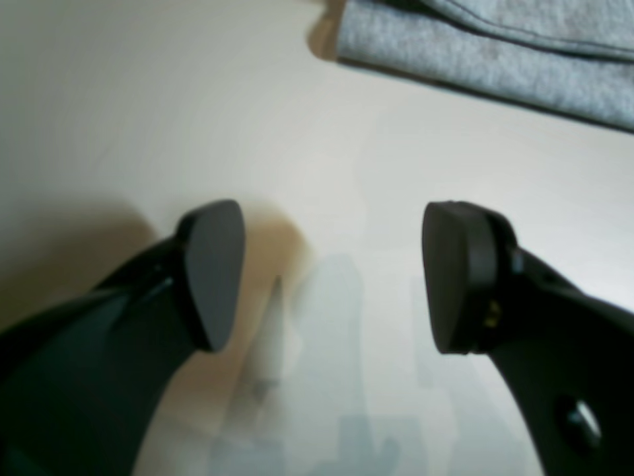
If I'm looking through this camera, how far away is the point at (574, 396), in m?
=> Roughly 0.062 m from the viewpoint.
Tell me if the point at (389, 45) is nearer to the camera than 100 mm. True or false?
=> false
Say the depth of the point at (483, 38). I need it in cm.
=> About 17.5 cm.
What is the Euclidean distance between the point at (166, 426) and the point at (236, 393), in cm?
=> Around 3.4 cm.
